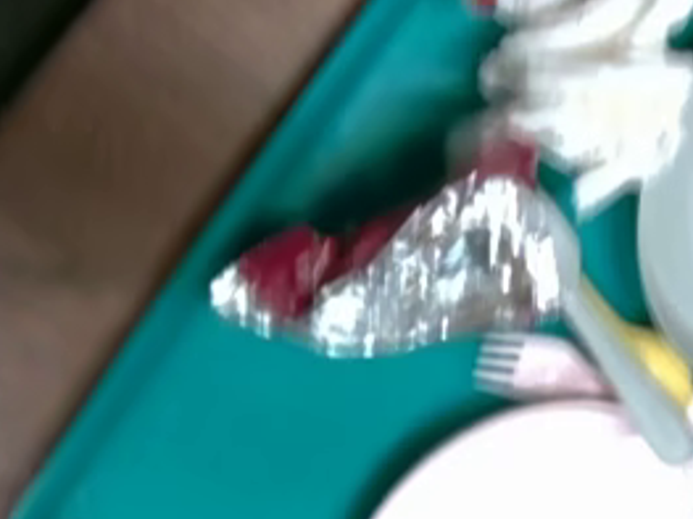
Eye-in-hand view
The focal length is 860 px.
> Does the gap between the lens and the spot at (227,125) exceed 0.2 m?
yes
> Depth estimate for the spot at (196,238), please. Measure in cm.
Around 33.0 cm.
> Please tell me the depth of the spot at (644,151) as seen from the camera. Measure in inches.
Roughly 11.9 in.
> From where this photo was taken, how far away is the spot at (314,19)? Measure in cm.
Close to 31.9 cm.
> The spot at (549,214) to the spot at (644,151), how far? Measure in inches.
That's roughly 1.7 in.
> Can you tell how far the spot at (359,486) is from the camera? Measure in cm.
Roughly 36.2 cm.
